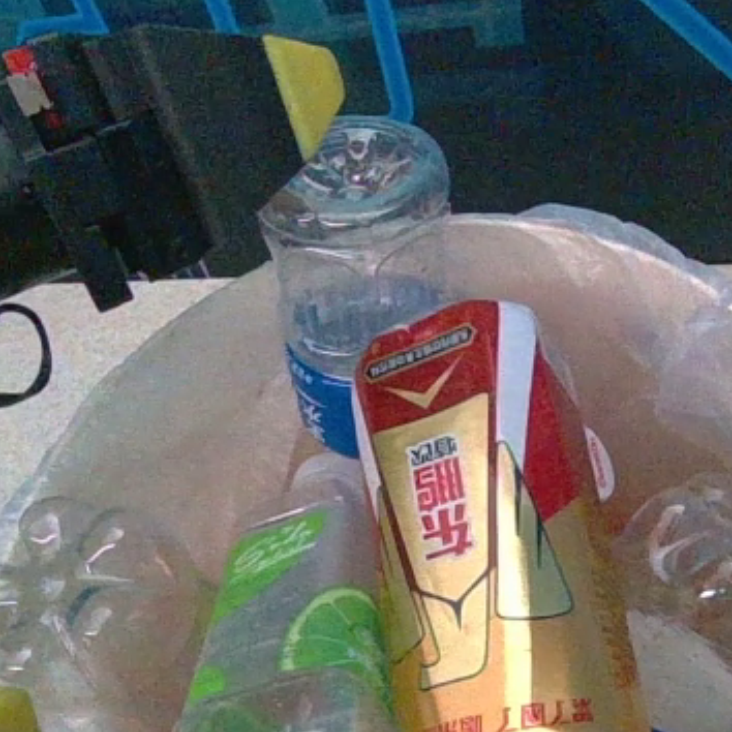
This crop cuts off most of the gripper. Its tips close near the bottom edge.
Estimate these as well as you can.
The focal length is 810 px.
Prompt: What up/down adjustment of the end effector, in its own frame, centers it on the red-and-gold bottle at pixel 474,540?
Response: The gripper should go 48 mm down.

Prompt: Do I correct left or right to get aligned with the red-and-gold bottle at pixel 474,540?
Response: From what I can see, right.

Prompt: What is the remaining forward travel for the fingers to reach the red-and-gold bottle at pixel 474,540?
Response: Approximately 107 mm.

